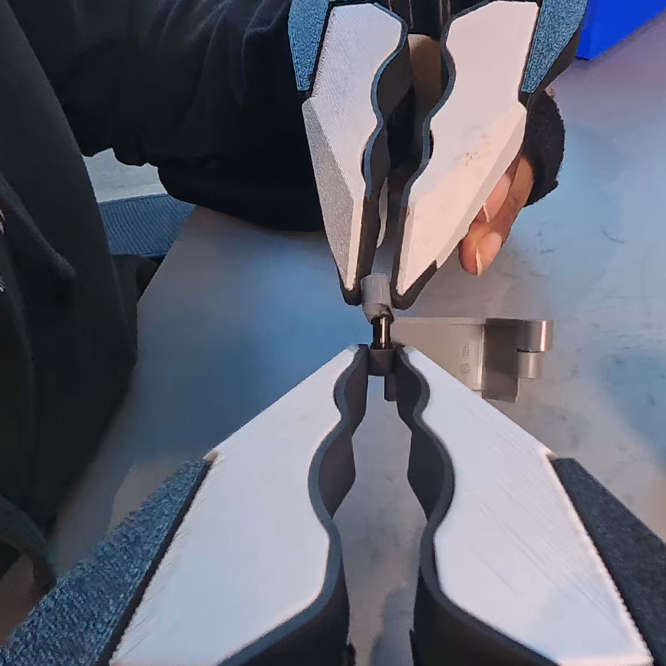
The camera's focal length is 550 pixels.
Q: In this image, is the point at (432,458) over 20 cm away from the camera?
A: no
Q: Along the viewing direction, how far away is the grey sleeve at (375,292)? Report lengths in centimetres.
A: 14.2
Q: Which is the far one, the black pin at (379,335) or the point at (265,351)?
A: point at (265,351)
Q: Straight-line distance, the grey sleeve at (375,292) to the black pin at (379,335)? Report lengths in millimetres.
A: 11
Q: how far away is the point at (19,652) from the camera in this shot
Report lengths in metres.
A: 0.064
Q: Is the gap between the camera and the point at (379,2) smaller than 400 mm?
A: yes
